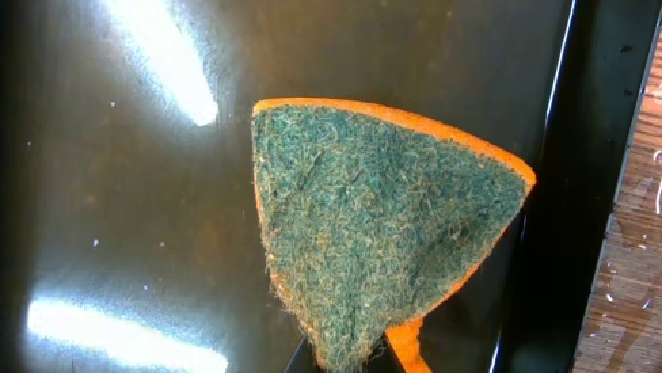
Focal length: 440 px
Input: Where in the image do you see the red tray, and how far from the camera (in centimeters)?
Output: not in the image
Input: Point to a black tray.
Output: (76,223)
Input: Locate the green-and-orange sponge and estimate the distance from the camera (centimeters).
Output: (373,223), 8 centimeters
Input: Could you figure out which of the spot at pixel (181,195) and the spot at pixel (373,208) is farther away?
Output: the spot at pixel (181,195)
